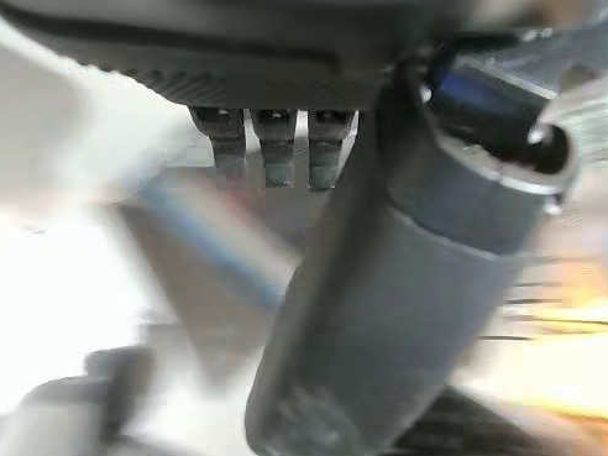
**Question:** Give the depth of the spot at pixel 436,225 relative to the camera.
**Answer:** 6.0 cm

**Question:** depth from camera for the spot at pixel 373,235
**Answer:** 6.5 cm

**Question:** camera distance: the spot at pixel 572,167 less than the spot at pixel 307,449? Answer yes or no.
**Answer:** Yes

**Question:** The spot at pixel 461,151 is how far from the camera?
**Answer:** 5.4 cm

